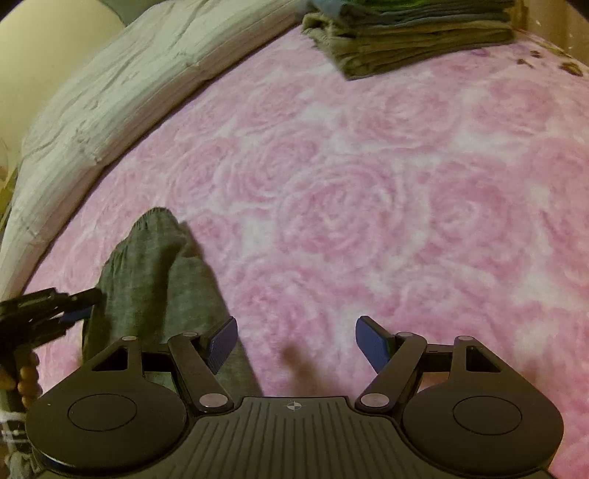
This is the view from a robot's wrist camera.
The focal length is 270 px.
<question>Find any blanket and give the pixel. Don't guess: give 'N/A' if it isn't shown.</question>
<answer>368,184</answer>
<question>For pixel 423,53 and pixel 209,304, how much farther from the camera is the first? Use m. Reply in plain English.</question>
<answer>Roughly 0.036 m farther from the camera.</answer>
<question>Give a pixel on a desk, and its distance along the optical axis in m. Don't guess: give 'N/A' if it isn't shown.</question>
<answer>N/A</answer>
<question>I'm checking: pixel 275,377 further than 0.43 m from the camera? (Y/N)</question>
<answer>N</answer>
